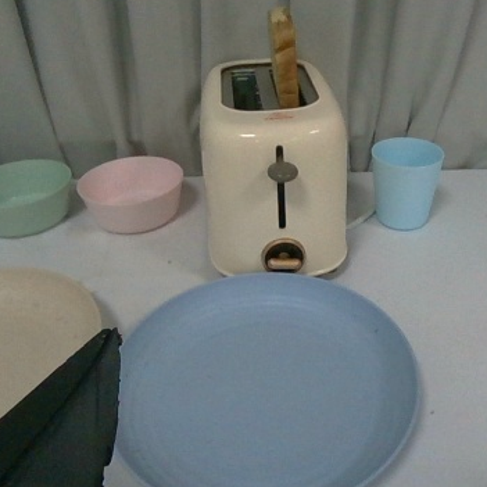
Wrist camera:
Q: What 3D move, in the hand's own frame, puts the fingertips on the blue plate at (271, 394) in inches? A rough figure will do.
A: 1 inch to the left, 10 inches down, 8 inches forward.
